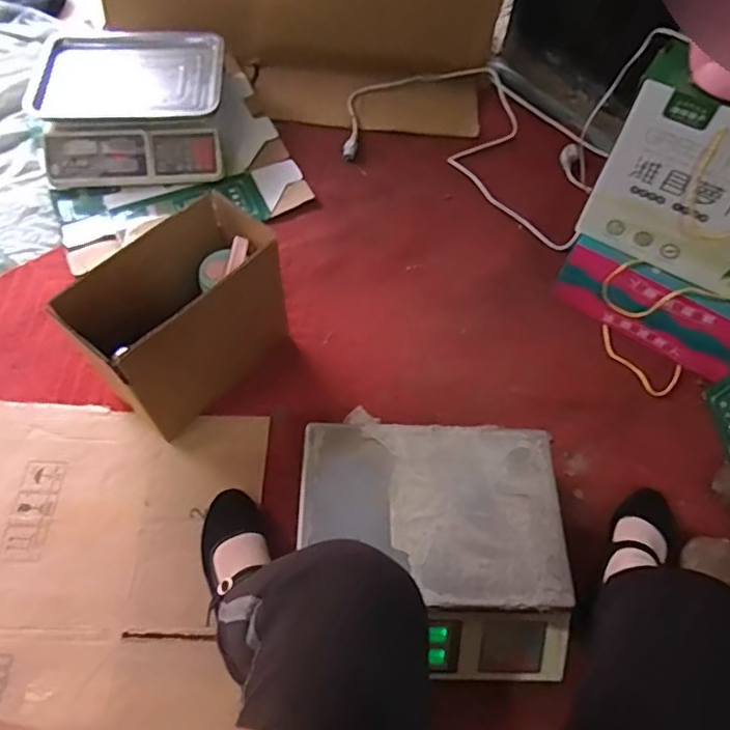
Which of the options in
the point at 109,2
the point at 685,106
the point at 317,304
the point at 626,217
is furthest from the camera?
the point at 109,2

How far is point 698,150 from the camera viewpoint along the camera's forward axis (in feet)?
2.54

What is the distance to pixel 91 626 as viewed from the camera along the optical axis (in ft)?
2.46

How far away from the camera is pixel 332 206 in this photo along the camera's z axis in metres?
1.15

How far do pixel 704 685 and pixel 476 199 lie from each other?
3.164 ft

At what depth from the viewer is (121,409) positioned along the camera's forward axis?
915 mm

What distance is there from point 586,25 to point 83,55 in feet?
3.55

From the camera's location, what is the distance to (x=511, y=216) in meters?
1.18

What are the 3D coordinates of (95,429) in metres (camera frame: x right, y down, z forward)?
(-0.406, 0.098, 0.882)

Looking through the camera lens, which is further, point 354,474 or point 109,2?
point 109,2

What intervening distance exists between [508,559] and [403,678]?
0.36 metres

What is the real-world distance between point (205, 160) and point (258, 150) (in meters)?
0.12

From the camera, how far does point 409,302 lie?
106.6cm

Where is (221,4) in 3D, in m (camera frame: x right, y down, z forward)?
(-0.329, -0.824, 1.339)

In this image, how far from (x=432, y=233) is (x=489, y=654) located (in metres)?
0.75

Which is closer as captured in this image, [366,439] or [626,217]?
[366,439]

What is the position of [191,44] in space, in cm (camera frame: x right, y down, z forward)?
(-35.6, -65.7, 119.9)

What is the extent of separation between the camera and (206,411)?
0.90 m

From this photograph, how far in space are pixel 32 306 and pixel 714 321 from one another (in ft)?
3.63

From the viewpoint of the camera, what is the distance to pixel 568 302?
105.6 centimetres

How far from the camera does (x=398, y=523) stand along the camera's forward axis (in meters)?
0.74

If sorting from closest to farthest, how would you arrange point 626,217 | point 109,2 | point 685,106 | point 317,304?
point 685,106 → point 626,217 → point 317,304 → point 109,2
